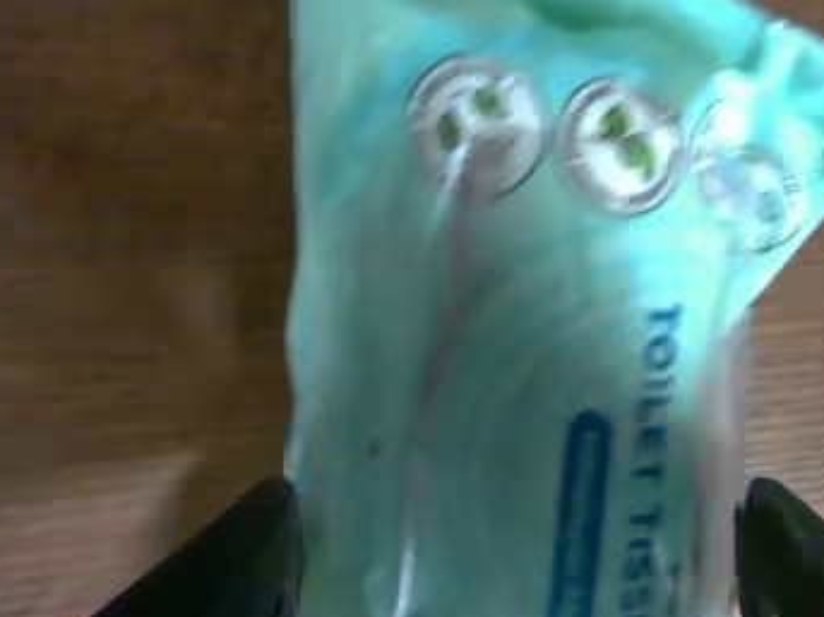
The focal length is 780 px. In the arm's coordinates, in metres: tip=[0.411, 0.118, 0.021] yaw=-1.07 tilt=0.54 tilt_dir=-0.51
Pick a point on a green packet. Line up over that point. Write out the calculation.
Green packet: at (587, 140)
Spot straight below the gripper: (505, 523)
Offset right in the picture ≈ 0.003 m
Offset up in the picture ≈ 0.047 m
Picture right, in the arm's axes = (cos(yaw), sin(yaw)) = (cos(-1.07), sin(-1.07)) = (0.480, -0.877)
Picture up, in the arm's axes = (-sin(yaw), cos(yaw)) = (0.877, 0.480)
Move = offset right × picture right + offset up × picture up = 0.003 × (0.480, -0.877) + 0.047 × (0.877, 0.480) = (0.043, 0.020) m
New position = tip + move = (0.411, 0.118) + (0.043, 0.020) = (0.454, 0.138) m
Distance to move = √(0.043² + 0.020²) = 0.047 m
Lined up before moving (within 0.02 m)? 0.047 ≥ 0.02, so no
